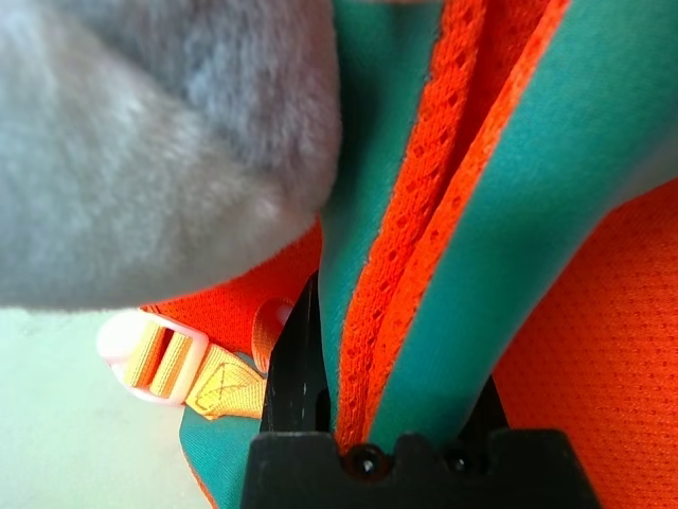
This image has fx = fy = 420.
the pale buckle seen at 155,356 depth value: 6.0 in
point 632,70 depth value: 1.9 in
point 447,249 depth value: 2.4 in
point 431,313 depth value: 2.5 in
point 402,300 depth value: 2.6 in
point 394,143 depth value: 2.4 in
